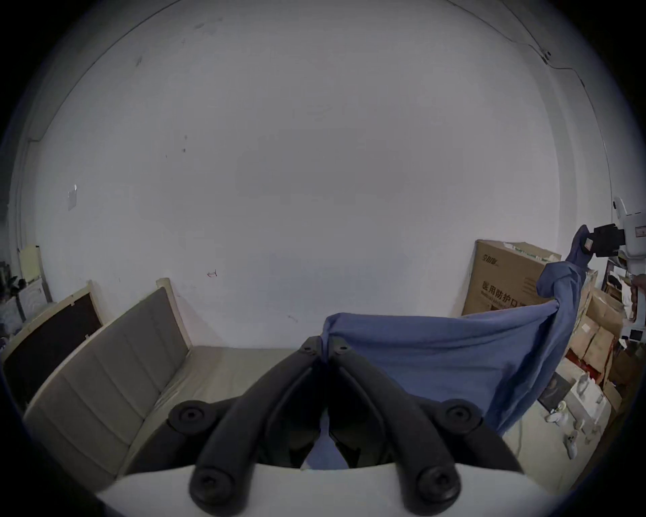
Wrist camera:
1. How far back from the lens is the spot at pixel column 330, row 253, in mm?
739 millimeters.
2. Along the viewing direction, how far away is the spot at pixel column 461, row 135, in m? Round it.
0.61 meters.
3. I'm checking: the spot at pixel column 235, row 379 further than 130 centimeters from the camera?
No.
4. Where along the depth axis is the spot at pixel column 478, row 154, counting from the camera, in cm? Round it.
64 centimeters.
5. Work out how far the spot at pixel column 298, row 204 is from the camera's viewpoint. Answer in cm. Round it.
68 centimeters.
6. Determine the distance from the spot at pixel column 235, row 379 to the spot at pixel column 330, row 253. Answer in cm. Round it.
66 centimeters.
